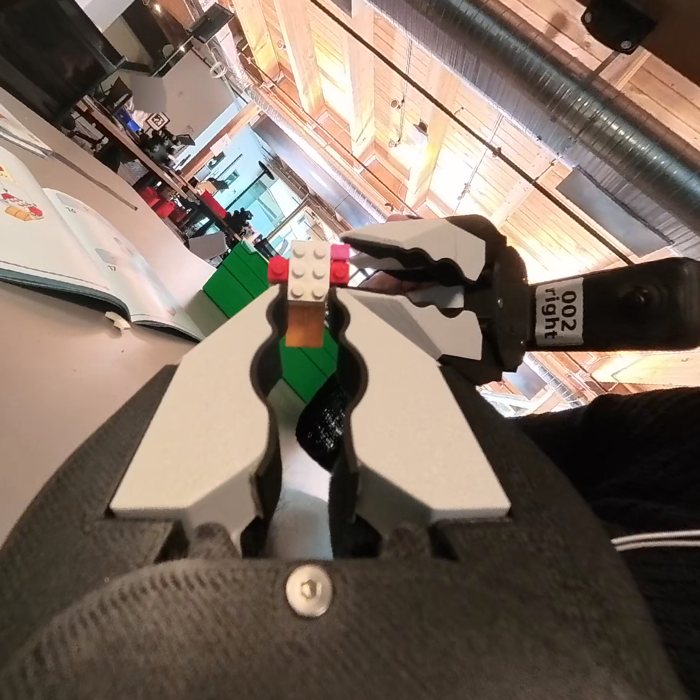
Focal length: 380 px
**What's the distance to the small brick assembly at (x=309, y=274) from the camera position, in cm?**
14.1 cm

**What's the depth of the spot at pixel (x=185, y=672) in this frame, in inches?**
1.7 in

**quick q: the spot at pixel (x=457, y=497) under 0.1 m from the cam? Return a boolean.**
true

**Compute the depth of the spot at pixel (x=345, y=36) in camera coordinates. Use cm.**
396.6 cm

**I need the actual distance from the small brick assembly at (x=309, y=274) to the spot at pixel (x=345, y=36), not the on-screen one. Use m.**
5.107 m

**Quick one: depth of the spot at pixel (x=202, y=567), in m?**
0.053 m

